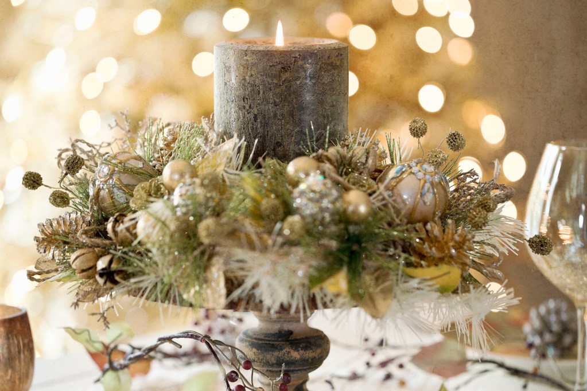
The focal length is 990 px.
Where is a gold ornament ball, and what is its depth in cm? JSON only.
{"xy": [416, 190], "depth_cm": 72.3}
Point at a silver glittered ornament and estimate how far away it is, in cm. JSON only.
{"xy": [118, 180], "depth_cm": 75.4}
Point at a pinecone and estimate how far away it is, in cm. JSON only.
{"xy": [443, 245], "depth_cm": 69.4}
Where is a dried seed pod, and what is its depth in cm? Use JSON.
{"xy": [86, 261], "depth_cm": 70.6}
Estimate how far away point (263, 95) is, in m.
0.777
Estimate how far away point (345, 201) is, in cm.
66.4
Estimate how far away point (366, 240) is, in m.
0.662
